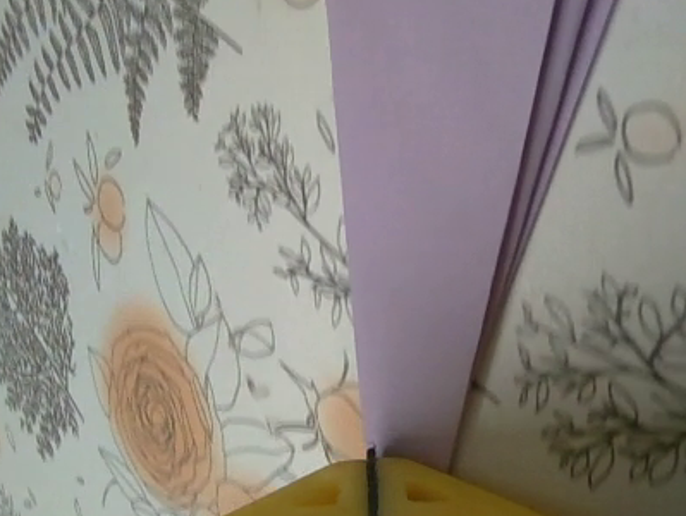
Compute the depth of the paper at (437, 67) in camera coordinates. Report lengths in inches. 3.1 inches.
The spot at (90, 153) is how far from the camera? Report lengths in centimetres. 14.0 centimetres.
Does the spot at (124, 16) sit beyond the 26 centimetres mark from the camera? No.
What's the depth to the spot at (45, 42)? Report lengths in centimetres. 14.5 centimetres.
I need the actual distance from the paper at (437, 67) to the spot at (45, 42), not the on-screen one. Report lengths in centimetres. 10.4 centimetres.
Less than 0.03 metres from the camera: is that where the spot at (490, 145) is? No.
